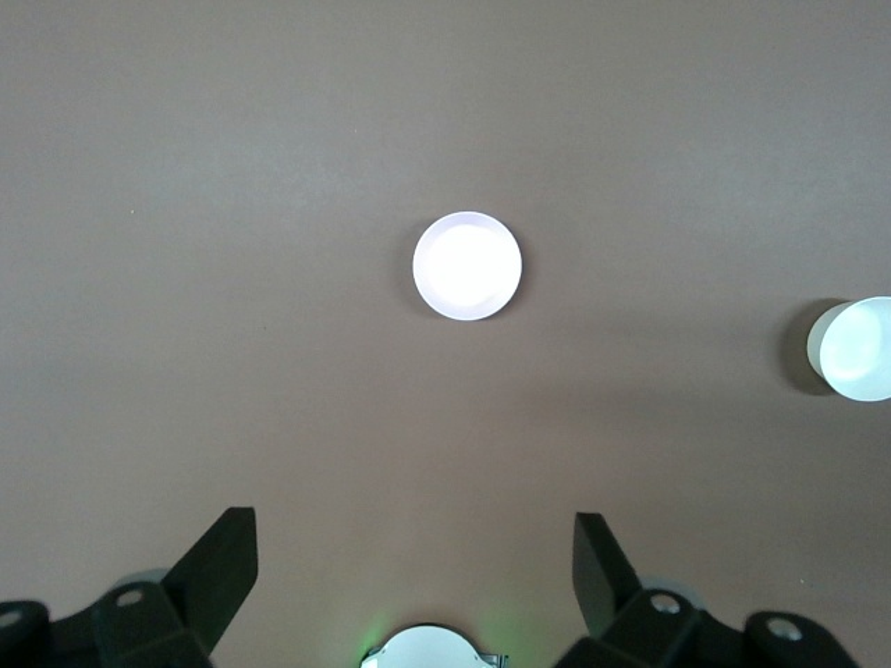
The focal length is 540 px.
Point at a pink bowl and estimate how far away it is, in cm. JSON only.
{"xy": [465, 266], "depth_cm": 63.7}
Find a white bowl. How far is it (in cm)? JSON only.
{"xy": [856, 350], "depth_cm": 61.5}
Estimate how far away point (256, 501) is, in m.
0.703
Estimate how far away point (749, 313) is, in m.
0.636
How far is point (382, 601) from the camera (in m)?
0.722
